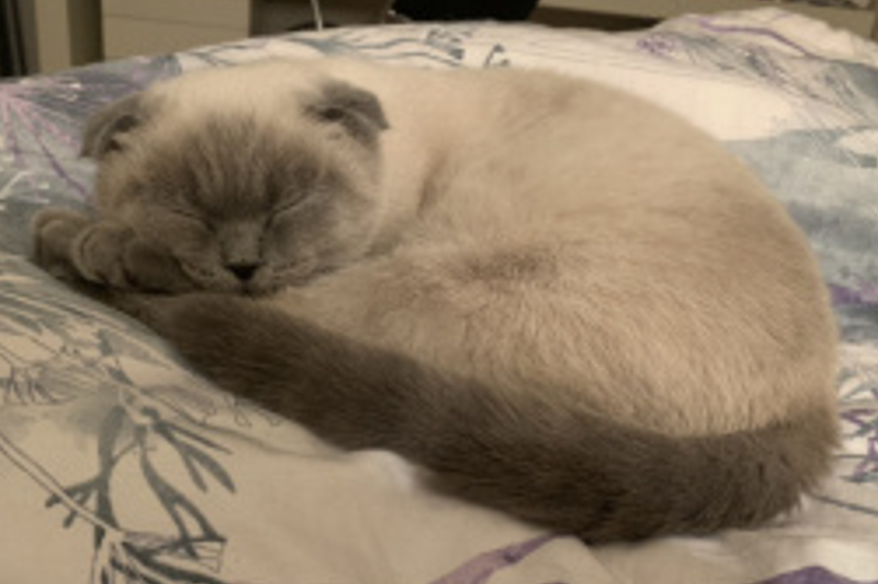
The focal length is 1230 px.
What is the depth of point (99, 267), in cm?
58.5
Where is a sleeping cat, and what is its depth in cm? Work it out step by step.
Location: (477, 285)
Edges: (85, 152), (834, 396)
Apparent size = √((834 - 85)² + (396 - 152)²) = 788 px
Actual size ≈ 37.7 cm
Depth = focal length × actual size / apparent size = 1230 × 37.7 / 788 = 58.8 cm
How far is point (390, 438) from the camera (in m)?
0.488
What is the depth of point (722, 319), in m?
0.549
